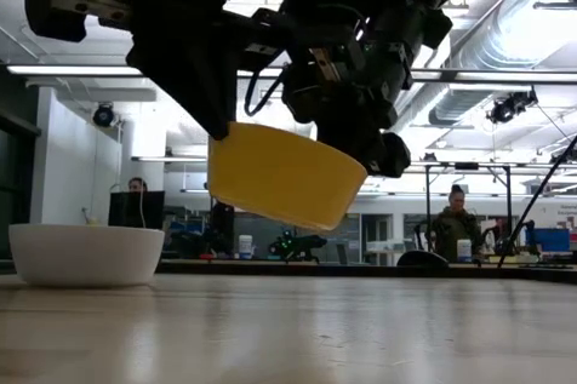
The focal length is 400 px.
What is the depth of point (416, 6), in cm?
36.2
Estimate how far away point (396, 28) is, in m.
0.354
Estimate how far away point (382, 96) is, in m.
0.338
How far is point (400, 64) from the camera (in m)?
0.351
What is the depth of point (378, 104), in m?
0.357
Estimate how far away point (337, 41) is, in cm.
27.3
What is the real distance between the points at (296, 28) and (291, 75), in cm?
7.3
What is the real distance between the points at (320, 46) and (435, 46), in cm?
18.0
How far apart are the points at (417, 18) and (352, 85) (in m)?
0.098
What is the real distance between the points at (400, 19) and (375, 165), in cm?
13.8
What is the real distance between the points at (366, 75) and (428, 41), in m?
0.111
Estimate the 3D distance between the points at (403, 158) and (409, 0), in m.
0.143
